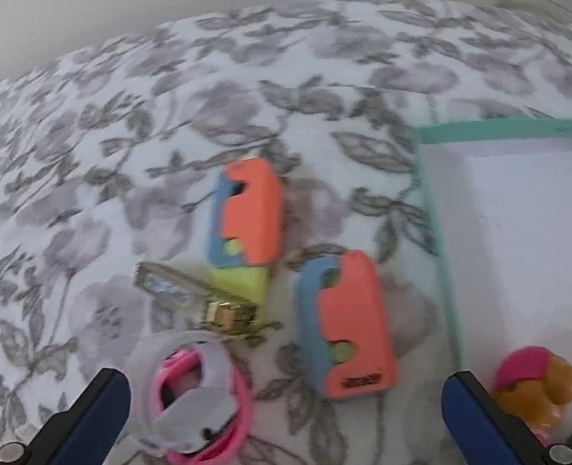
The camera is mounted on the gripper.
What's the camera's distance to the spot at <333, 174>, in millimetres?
242 millimetres
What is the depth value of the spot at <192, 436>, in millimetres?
138 millimetres
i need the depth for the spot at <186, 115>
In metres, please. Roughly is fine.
0.31 metres
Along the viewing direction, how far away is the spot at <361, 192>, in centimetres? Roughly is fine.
23 centimetres
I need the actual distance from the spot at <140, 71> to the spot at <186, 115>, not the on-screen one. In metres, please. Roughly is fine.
0.13 metres
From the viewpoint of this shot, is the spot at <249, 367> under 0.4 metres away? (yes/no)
yes
